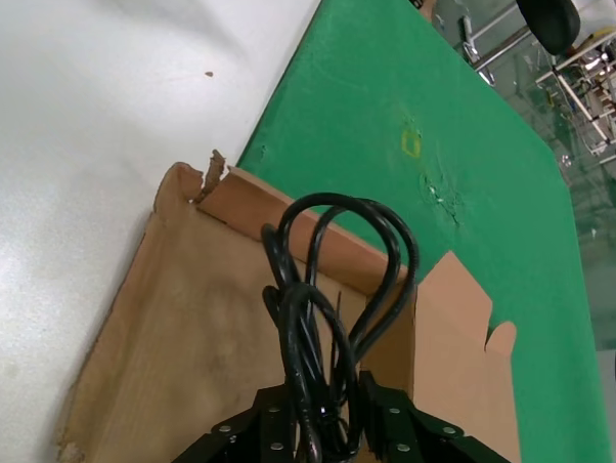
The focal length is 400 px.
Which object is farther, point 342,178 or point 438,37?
point 438,37

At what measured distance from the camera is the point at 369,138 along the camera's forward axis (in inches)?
17.69

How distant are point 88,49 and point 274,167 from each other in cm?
16.3

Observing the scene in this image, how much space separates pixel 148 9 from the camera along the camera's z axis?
1.108 feet

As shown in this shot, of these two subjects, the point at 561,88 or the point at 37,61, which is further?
the point at 561,88

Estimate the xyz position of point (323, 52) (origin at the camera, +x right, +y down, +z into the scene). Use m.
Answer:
(0.018, -0.201, 0.453)

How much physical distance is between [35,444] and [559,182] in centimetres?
85.0

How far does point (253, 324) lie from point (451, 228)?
11.92 inches

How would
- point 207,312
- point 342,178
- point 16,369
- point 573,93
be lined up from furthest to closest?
1. point 573,93
2. point 342,178
3. point 207,312
4. point 16,369

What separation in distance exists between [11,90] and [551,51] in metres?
2.254

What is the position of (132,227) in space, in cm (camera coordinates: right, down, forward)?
(-11.6, -0.2, 26.2)

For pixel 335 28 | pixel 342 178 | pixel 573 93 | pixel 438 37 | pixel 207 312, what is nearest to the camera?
pixel 207 312

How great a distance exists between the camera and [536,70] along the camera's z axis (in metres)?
3.886

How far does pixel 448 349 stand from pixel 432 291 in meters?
0.056

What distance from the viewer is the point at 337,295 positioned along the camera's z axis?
33.6 cm

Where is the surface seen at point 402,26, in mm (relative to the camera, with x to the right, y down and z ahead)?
(141, -305, 599)

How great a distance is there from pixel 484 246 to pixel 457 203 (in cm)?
6.6

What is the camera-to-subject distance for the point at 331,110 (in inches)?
16.70

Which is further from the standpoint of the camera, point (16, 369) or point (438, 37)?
point (438, 37)

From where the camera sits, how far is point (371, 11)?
1.828 feet

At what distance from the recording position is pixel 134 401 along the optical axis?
22.0 cm

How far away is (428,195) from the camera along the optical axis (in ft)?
1.575

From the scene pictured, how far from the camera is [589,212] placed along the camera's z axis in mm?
3342
